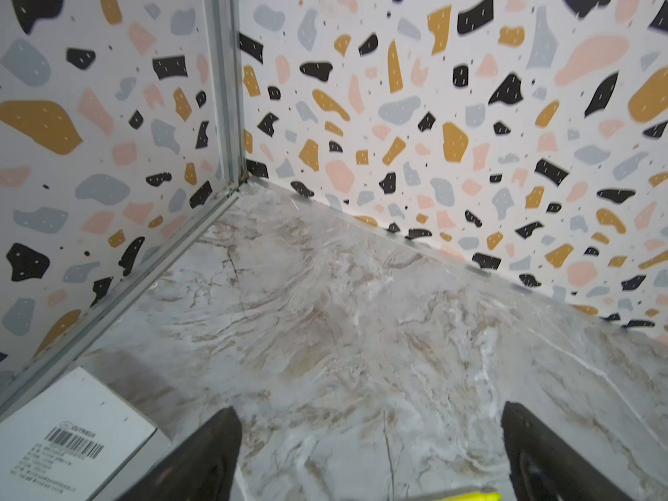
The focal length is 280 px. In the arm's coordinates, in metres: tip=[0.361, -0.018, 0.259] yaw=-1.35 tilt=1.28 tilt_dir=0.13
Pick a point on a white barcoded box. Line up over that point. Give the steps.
White barcoded box: pixel (63, 437)
Spot straight below the gripper: below the picture
Error right in the picture: about -0.185 m
Error up in the picture: about 0.032 m
Picture right, in the arm's axes = (cos(yaw), sin(yaw)) = (cos(-1.35), sin(-1.35)) = (0.219, -0.976)
Picture up, in the arm's axes = (-sin(yaw), cos(yaw)) = (0.976, 0.219)
Move = error right * picture right + error up * picture up = -0.185 * (0.219, -0.976) + 0.032 * (0.976, 0.219) = (-0.009, 0.188) m
Goal = tip + move = (0.361, -0.018) + (-0.009, 0.188) = (0.352, 0.170) m
Length of the move = sqrt((-0.009)^2 + 0.188^2) = 0.188 m
Already lined up (within 0.02 m)? 0.188 >= 0.02, so no
